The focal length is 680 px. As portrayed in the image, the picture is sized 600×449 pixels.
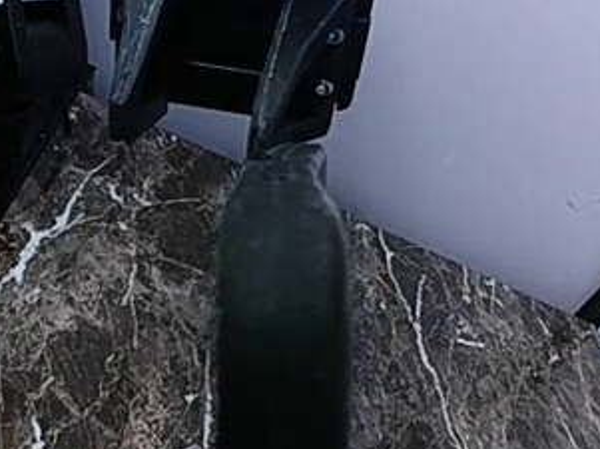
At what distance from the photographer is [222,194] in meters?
0.649

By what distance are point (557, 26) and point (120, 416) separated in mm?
567

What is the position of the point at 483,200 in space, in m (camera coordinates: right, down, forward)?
(0.219, -0.027, 0.798)

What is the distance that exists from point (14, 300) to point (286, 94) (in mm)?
320

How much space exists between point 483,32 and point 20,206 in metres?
0.480

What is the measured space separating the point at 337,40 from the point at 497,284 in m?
0.607

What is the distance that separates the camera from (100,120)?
0.638 m

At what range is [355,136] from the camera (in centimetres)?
74.5

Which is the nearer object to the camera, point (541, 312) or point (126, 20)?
point (126, 20)

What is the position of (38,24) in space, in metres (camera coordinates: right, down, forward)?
(-0.179, -0.136, 0.431)

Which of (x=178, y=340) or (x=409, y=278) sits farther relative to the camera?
(x=409, y=278)

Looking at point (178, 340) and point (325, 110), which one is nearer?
point (325, 110)

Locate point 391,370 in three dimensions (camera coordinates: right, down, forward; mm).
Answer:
(80, 127, 587)

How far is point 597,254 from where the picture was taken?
2.795 ft

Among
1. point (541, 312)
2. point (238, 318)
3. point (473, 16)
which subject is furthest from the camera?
point (541, 312)

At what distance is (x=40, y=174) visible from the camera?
21.30 inches

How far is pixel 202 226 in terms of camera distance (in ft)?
1.967

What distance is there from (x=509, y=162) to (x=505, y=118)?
0.059m

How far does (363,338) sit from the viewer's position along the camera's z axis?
599 mm

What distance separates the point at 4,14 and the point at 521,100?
1.771 ft

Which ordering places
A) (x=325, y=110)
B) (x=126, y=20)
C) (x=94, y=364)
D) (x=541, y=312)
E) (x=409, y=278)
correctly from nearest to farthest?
(x=126, y=20) → (x=325, y=110) → (x=94, y=364) → (x=409, y=278) → (x=541, y=312)

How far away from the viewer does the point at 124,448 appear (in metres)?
0.403

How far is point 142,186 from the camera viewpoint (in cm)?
59.8
